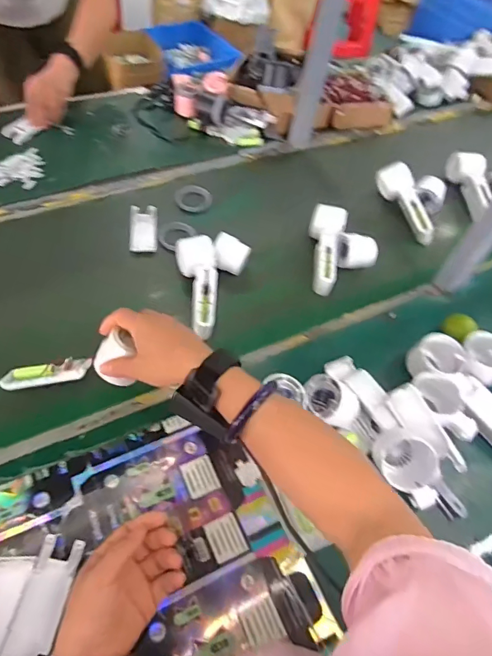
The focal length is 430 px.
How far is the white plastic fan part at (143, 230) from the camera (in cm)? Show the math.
Edges: (149, 205), (149, 254)
True size ≈ 8.2 cm
Size in pixels = 254 − 205 = 49 px
Distance = focal length × true size ÷ size in pixels = 430 × 8.2 ÷ 49 = 72.0 cm
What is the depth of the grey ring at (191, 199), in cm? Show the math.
Edges: (174, 199), (212, 199)
True size ≈ 7.0 cm
Size in pixels = 212 − 174 = 38 px
Distance = focal length × true size ÷ size in pixels = 430 × 7.0 ÷ 38 = 79.2 cm
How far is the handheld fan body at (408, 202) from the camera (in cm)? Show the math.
Edges: (390, 164), (425, 246)
True size ≈ 16.4 cm
Size in pixels = √((425 − 390)² + (246 − 164)²) = 89 px
Distance = focal length × true size ÷ size in pixels = 430 × 16.4 ÷ 89 = 79.2 cm
